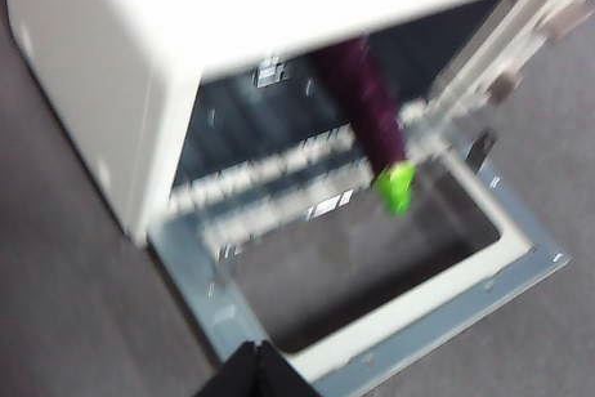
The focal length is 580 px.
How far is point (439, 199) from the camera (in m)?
0.52
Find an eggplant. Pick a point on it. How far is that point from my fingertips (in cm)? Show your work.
Where the fingertips would meet: at (260, 383), depth ≈ 12.3 cm
Eggplant: at (374, 101), depth ≈ 39.2 cm
Forward = object depth − fingertip depth = 39.2 − 12.3 = 26.9 cm
Right of the fingertips ≈ 7.8 cm
Down from the fingertips ≈ -12.5 cm
Distance = √(forward² + right² + down²) = √(26.9² + 7.8² + (-12.5)²) = 30.7 cm
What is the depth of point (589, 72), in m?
0.66
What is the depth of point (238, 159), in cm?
43.5
